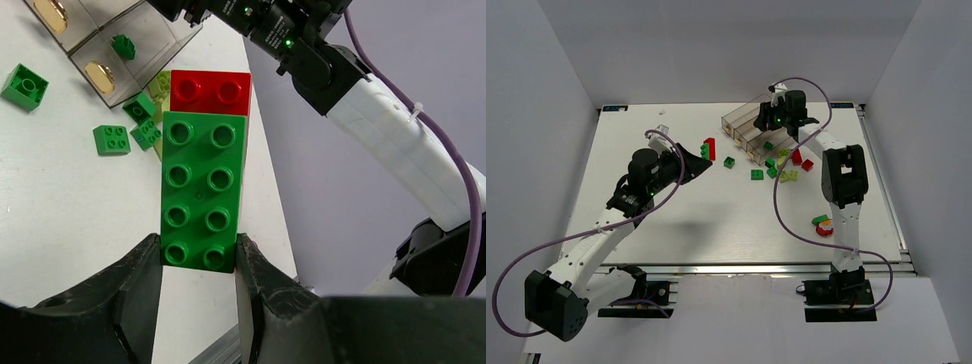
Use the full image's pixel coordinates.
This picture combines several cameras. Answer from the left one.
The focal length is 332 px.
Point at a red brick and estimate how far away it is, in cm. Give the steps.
Pixel: (210, 92)
Edge pixels: (171, 90), (249, 94)
Span in pixels = sqrt((249 - 171)^2 + (94 - 90)^2) = 78 px
True span ≈ 3.0 cm
Distance from the camera = focal length * true span / span in pixels = 332 * 3.0 / 78 = 12.8 cm
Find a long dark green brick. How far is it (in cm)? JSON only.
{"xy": [201, 190], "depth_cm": 13.0}
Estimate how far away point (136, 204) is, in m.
0.445
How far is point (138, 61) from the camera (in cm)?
49.2
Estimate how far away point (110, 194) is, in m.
0.416
